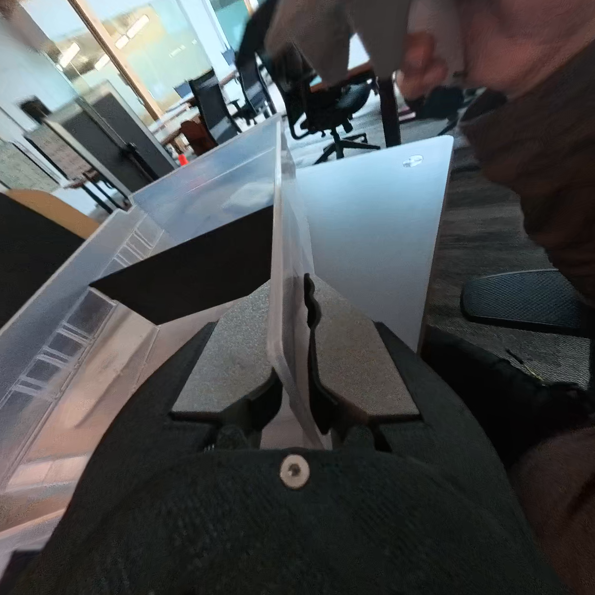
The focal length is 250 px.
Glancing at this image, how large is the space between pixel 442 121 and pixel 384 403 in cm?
274.5

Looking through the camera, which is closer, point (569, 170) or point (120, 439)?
point (120, 439)

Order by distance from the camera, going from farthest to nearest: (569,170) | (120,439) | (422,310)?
(422,310), (569,170), (120,439)

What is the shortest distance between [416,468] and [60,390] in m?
0.248

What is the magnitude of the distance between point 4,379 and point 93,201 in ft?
21.227

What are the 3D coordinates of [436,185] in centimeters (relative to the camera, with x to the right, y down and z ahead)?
(22.9, -18.3, 41.0)

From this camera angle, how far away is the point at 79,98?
71.1 centimetres

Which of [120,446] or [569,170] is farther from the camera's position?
[569,170]

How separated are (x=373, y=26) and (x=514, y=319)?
0.335 meters

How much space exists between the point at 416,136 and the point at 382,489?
259.0 cm

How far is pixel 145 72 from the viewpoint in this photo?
4.746 m

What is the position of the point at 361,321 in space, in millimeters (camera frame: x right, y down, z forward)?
(24, 9, 95)

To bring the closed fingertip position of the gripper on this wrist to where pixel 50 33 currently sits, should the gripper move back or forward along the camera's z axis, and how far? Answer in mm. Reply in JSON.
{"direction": "forward", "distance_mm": 4283}

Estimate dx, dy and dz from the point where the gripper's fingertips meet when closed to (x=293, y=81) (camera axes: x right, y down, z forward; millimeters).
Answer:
(-30, -1438, 1527)

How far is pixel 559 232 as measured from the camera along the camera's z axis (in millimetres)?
212

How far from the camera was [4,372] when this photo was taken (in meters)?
0.164

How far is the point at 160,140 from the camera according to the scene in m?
2.437

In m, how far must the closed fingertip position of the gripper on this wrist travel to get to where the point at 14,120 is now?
7.806

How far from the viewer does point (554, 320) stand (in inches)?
11.34

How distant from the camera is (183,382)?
72 millimetres

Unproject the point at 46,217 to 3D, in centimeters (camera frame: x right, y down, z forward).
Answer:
(-37.9, -12.1, 37.8)

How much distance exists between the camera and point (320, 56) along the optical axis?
0.165m

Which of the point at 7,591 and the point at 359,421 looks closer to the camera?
the point at 359,421

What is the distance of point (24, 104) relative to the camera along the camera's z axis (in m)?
4.764

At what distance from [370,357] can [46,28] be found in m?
7.802

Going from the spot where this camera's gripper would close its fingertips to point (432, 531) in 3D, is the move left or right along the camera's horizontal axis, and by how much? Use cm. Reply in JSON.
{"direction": "right", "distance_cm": 2.3}

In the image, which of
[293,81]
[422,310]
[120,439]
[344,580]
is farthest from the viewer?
[293,81]
